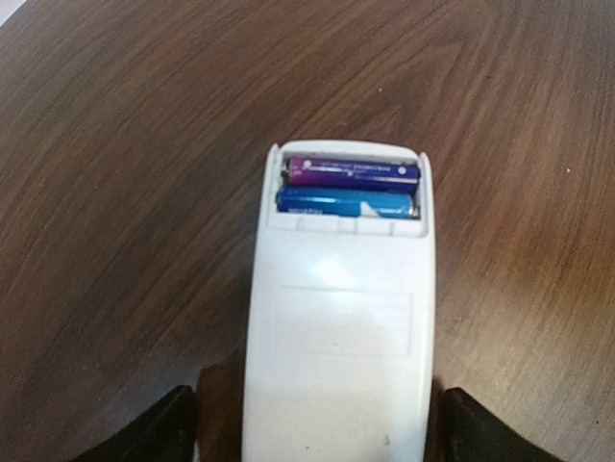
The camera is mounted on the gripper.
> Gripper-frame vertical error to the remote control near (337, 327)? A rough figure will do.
0.03 metres up
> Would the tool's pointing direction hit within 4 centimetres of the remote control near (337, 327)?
yes
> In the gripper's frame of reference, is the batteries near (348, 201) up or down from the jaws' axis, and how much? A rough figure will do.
0.06 metres up
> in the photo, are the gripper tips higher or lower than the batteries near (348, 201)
lower
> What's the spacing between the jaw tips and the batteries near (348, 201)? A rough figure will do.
~0.07 metres
